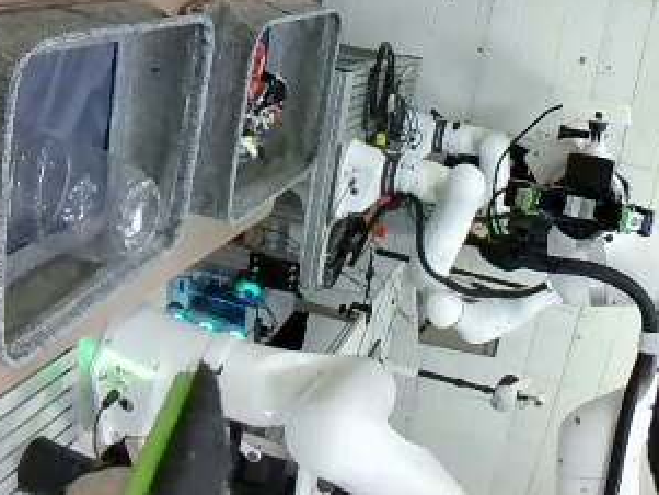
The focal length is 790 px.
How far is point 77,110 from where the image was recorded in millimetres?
634

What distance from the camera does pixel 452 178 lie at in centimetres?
203.1

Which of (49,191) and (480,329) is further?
(480,329)

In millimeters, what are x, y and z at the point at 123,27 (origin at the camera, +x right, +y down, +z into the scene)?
(-145, -150, 527)

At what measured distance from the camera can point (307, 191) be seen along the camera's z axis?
2047mm

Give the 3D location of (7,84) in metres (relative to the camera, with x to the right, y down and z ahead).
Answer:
(-0.183, -0.088, 0.419)

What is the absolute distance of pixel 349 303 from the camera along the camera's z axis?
2.75 meters

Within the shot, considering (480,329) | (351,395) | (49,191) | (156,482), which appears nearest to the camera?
(156,482)

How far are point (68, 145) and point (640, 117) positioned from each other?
315.7 cm

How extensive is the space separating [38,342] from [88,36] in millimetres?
216

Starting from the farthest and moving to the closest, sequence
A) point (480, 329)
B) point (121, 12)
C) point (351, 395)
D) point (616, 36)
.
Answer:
point (616, 36) → point (480, 329) → point (351, 395) → point (121, 12)

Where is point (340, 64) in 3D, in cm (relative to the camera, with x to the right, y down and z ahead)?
(2.6, -46.9, 201.4)

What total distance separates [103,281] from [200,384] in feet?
1.71

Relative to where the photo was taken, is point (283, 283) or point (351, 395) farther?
point (283, 283)

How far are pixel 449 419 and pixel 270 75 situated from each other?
11.032 feet

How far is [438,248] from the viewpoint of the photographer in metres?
2.03

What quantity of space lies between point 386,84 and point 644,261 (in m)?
1.48

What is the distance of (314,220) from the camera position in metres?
2.08

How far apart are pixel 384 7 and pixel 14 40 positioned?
10.612 feet

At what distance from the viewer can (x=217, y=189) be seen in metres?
0.81

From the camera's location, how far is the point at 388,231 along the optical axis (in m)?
2.67

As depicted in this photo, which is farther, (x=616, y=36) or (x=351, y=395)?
(x=616, y=36)

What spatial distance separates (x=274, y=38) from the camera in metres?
1.00
